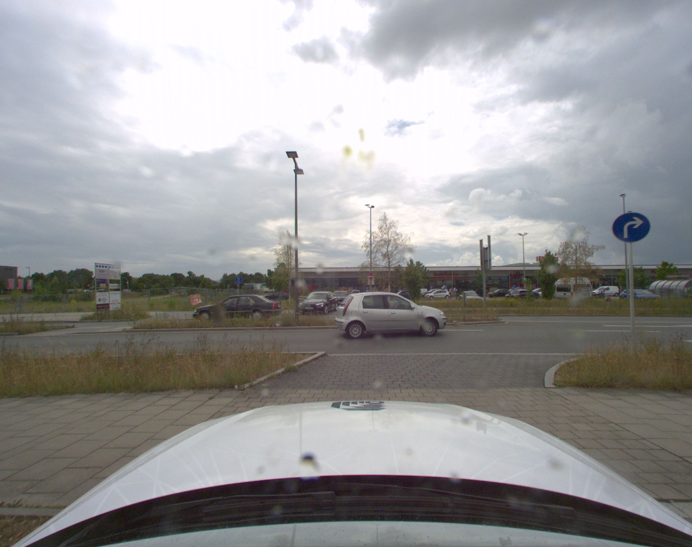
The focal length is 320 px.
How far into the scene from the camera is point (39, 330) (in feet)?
44.8

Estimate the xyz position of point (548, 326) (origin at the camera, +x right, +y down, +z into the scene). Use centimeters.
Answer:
(791, 204, 1239)

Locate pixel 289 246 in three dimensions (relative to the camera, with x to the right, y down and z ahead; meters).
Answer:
(-4.92, -2.40, 28.85)

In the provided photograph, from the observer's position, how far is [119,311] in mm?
19993

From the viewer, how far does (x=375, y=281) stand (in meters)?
28.6

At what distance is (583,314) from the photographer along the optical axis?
17.9 meters

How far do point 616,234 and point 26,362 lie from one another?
11.5 metres

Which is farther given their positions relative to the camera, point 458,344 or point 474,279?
point 474,279

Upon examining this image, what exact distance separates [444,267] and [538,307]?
163 ft

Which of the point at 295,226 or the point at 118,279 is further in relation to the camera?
the point at 118,279

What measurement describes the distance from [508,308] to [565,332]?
8.90m

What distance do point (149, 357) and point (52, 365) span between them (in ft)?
5.28

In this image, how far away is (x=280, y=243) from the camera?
2913cm

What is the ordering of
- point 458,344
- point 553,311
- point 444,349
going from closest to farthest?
point 444,349
point 458,344
point 553,311

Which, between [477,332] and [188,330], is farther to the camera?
[188,330]

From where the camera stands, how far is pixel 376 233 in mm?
28179

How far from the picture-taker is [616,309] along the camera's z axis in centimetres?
1879

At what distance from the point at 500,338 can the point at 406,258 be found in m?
17.2

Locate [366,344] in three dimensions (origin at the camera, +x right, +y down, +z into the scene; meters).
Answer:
(0.61, 2.04, 9.37)

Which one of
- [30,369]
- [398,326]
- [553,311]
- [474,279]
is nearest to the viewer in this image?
[30,369]

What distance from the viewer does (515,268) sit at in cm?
6947

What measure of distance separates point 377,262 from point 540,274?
16397mm

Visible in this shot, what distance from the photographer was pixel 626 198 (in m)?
30.4
